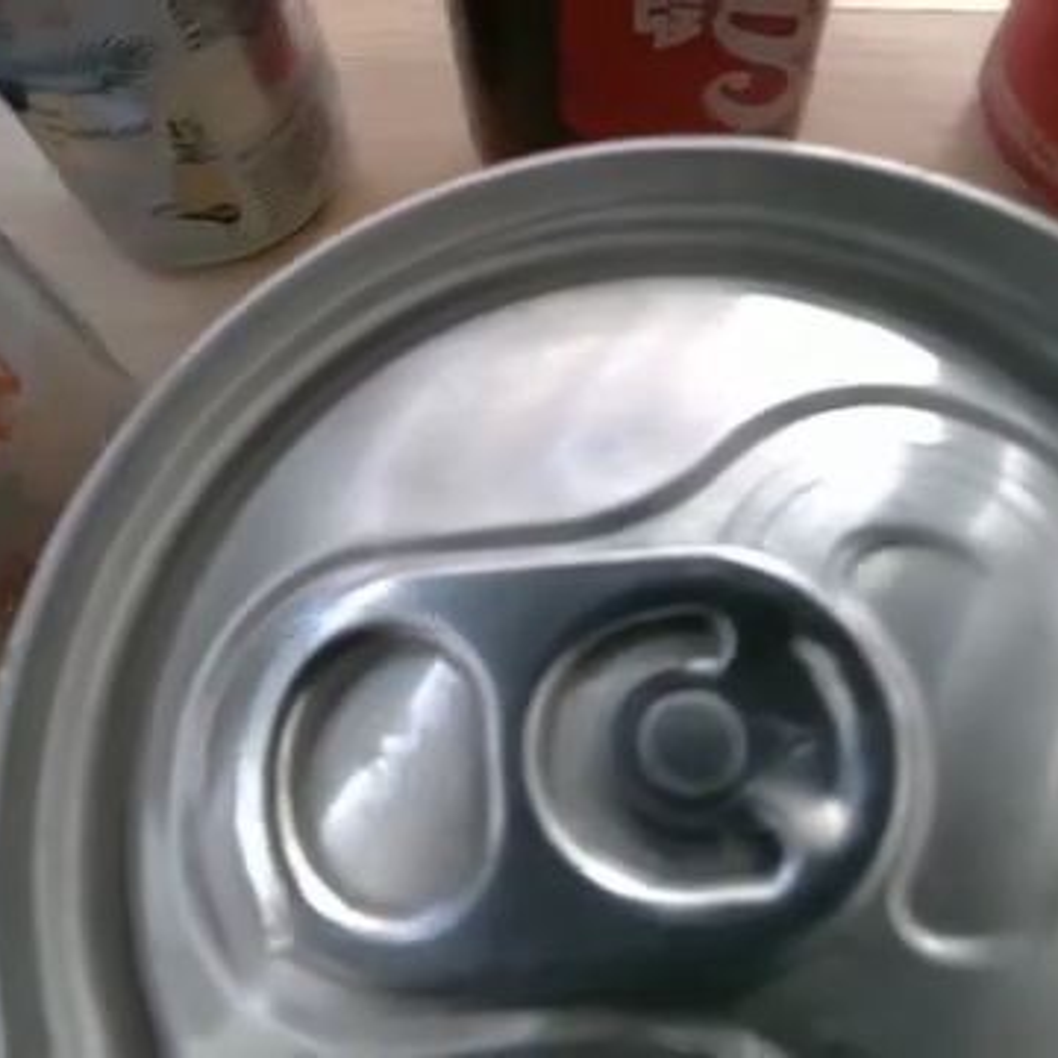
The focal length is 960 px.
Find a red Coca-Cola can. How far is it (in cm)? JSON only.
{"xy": [583, 72], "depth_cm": 14.2}
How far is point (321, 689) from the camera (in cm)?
6.3
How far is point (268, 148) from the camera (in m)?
0.17
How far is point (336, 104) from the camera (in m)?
0.19
